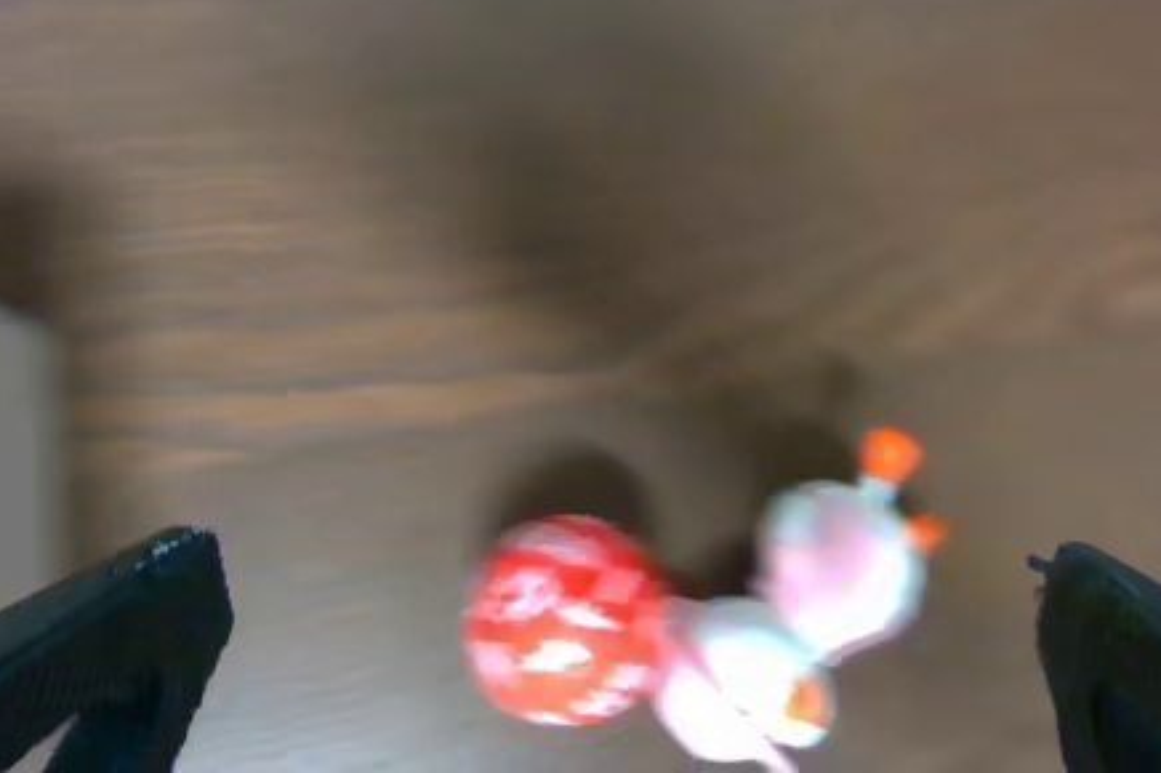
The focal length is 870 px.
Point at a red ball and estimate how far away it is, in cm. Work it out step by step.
Position in the image: (565, 619)
Edge pixels: (462, 619), (664, 619)
Size in pixels = 664 - 462 = 202 px
True size ≈ 6.4 cm
Depth = focal length * true size / size in pixels = 870 * 6.4 / 202 = 27.6 cm
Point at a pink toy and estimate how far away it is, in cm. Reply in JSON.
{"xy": [802, 611], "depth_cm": 28.7}
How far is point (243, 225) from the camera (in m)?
0.33
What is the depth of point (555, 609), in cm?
25.6
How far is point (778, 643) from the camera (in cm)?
28.2
